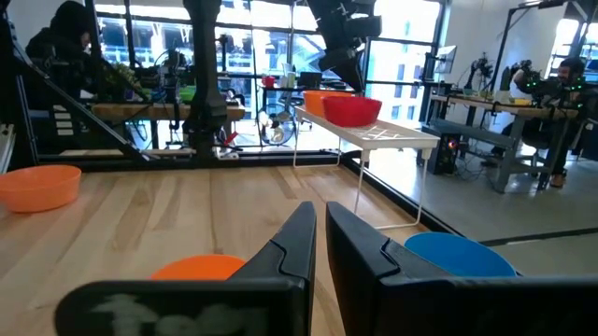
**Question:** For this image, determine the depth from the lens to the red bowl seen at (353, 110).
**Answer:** Maybe 54.5 cm.

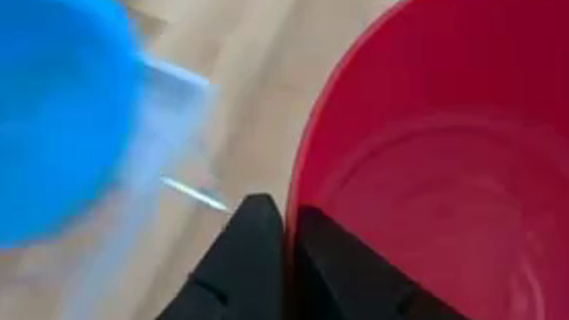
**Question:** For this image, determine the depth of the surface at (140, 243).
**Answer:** Maybe 40.9 cm.

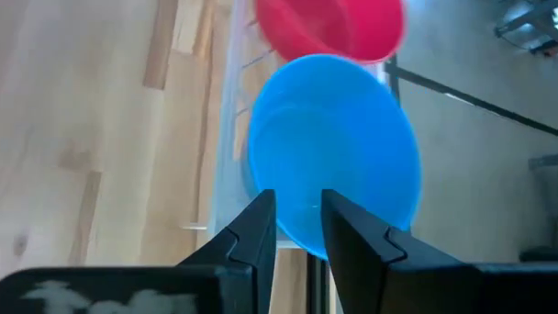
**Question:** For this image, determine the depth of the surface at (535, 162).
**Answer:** Maybe 239.6 cm.

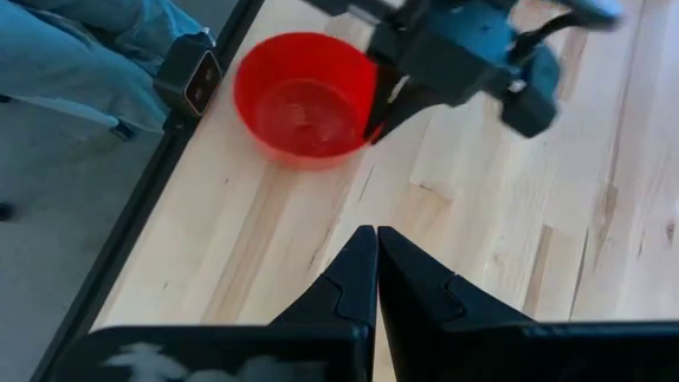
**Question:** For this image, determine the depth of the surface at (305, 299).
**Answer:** Maybe 6.6 cm.

